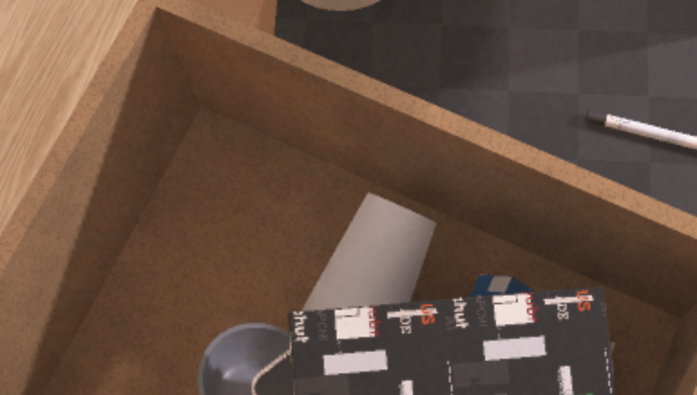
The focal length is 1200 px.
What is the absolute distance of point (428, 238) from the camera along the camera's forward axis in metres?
0.769

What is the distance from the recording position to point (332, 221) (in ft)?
2.818

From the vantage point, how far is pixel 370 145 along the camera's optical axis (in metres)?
0.790

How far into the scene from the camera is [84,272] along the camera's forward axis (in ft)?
2.651

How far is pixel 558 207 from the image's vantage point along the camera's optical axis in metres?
0.730

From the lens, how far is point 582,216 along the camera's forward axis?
0.726 metres

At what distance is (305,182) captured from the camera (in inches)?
34.20

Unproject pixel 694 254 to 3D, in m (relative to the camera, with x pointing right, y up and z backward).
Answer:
(0.202, -0.033, -0.697)

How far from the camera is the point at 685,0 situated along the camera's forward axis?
2.951 feet

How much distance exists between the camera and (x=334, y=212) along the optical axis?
86.1cm
